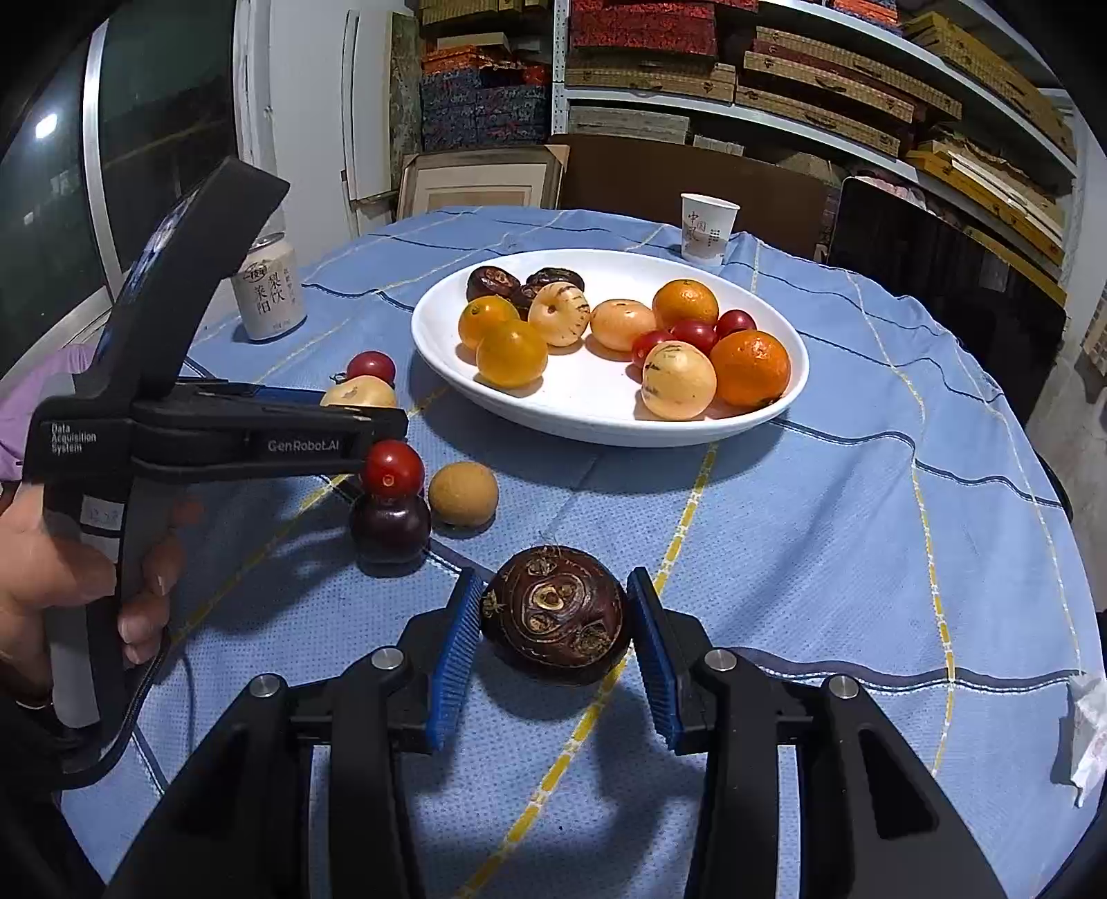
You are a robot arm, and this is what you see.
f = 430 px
<question>Seen from the camera, is the motion left or right when the hand shifts sideways from where the cherry tomato at <394, 472> is to where the small orange fruit at <751, 363> is?</question>
<answer>right</answer>
<question>Would sliding the cherry tomato at <394, 472> leftward in the image start closing the horizontal gap to the small orange fruit at <751, 363>?</question>
<answer>no</answer>
